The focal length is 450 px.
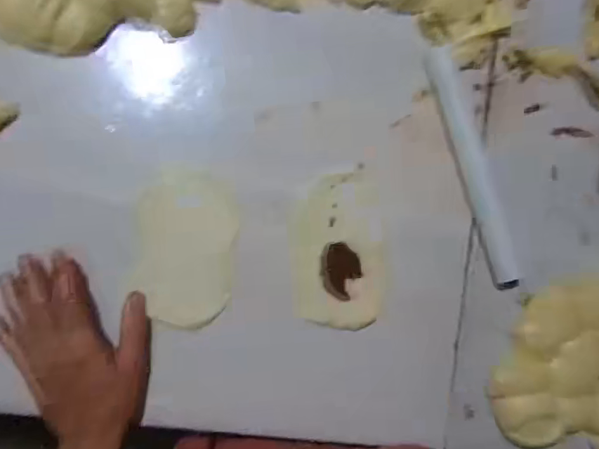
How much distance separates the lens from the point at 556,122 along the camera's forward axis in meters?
0.463

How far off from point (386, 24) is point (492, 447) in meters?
0.422

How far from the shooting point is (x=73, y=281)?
0.387 m

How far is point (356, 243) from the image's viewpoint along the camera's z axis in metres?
0.436

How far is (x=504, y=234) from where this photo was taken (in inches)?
17.78

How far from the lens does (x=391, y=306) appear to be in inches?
18.31

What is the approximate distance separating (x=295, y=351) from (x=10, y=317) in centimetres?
25.6

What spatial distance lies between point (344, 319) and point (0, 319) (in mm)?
297

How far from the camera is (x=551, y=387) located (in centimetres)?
44.5

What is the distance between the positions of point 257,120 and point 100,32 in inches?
6.33

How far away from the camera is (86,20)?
1.289 ft

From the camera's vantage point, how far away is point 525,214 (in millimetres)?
455

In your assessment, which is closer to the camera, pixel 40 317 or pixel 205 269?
pixel 40 317

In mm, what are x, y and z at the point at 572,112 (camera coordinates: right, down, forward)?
(278, -114, 463)

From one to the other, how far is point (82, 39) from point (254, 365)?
13.38 inches

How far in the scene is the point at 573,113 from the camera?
0.464 meters

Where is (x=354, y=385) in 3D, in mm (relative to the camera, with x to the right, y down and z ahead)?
(55, 163, 456)

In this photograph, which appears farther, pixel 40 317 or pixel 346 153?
pixel 346 153

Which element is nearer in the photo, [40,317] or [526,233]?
[40,317]

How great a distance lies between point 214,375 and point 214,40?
12.49 inches

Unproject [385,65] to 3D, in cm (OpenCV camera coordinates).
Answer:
(8.5, -15.7, 44.7)
